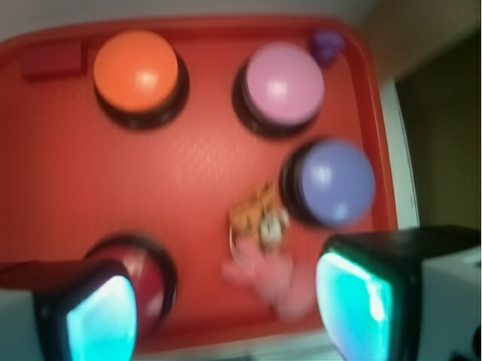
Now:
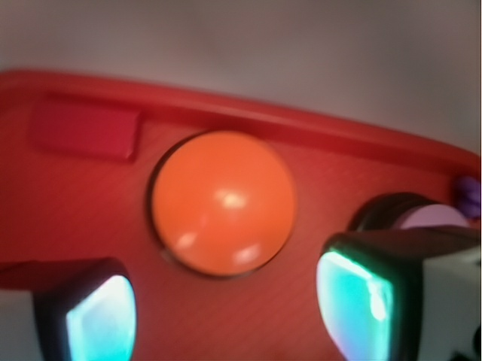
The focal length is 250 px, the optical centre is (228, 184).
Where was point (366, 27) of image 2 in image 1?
out of view
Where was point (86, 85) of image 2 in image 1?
[49, 34]
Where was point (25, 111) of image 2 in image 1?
[15, 62]
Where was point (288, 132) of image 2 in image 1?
[178, 33]
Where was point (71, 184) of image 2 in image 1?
[49, 96]
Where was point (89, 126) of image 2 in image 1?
[54, 56]
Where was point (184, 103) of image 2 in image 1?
[108, 29]
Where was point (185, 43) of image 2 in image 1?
out of view
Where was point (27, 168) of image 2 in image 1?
[21, 94]
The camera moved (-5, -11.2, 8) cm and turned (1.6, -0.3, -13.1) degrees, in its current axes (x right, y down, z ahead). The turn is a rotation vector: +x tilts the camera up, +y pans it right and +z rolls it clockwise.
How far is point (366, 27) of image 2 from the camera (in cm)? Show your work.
In image 1: out of view, so can't triangulate
Depth: about 17.6 cm
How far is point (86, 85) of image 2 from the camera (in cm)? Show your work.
In image 1: (49, 34)
Lens distortion: too large to triangulate
Depth: about 13.9 cm
